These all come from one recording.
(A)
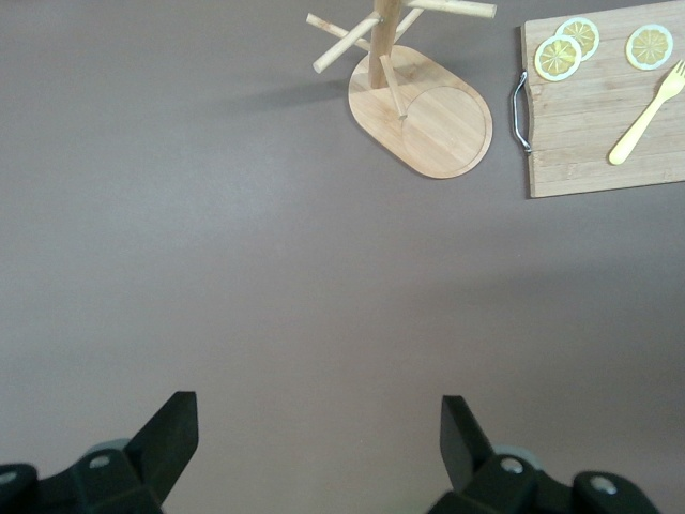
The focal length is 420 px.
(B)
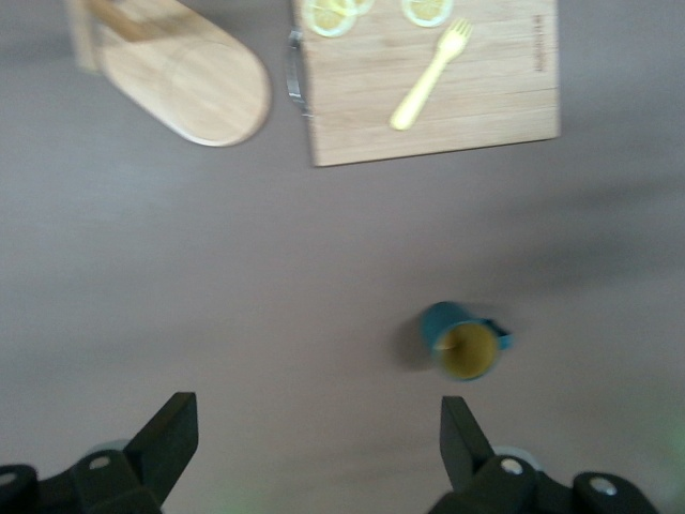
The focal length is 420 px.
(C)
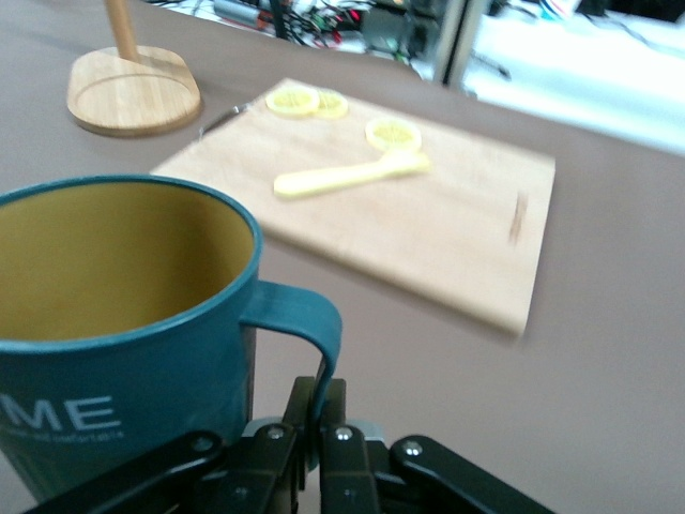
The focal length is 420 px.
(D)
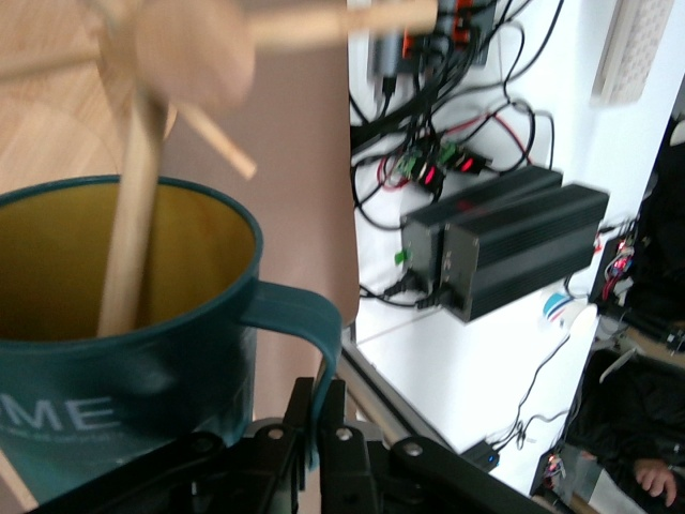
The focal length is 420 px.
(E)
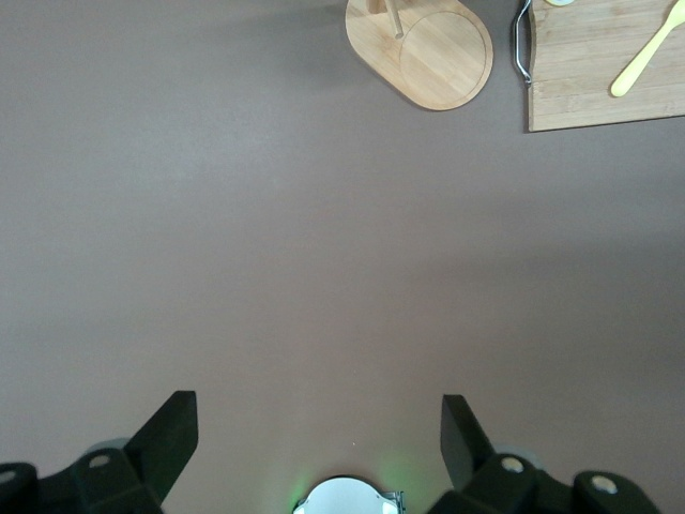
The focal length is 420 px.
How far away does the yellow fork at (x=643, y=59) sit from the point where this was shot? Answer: The camera is 0.553 m from the yellow fork at (x=643, y=59).
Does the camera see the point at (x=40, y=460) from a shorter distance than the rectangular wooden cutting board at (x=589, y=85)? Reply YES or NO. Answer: NO
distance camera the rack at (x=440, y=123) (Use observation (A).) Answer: Looks like 0.586 m.
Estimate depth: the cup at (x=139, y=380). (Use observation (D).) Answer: The camera is 0.096 m from the cup at (x=139, y=380).
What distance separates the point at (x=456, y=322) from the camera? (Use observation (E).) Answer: Roughly 0.664 m from the viewpoint.
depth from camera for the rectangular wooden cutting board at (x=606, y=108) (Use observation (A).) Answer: 0.569 m.
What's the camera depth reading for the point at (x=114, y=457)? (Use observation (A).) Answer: Maybe 0.106 m.
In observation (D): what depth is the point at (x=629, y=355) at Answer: Roughly 1.516 m.
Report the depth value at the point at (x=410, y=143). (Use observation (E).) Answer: It's roughly 0.607 m from the lens.
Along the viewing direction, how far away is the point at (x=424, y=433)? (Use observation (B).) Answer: 0.642 m, roughly.
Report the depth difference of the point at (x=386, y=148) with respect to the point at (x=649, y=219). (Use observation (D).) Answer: -0.711 m, approximately.
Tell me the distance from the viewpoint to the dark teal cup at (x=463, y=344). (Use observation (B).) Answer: It's about 0.579 m away.
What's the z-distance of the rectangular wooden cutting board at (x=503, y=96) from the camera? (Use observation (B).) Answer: Maybe 0.545 m.
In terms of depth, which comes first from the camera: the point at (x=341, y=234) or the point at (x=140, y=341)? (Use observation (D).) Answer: The point at (x=140, y=341), by the look of it.
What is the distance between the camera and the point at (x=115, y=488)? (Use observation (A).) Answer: I'd say 0.092 m.
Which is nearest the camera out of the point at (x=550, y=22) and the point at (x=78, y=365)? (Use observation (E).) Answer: Going with the point at (x=550, y=22).
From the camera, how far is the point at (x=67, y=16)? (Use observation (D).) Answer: It's roughly 0.282 m from the lens.
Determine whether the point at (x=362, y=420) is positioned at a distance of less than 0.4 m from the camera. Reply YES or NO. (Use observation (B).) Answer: NO
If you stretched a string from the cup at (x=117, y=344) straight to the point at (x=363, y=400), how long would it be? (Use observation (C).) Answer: Around 0.190 m.
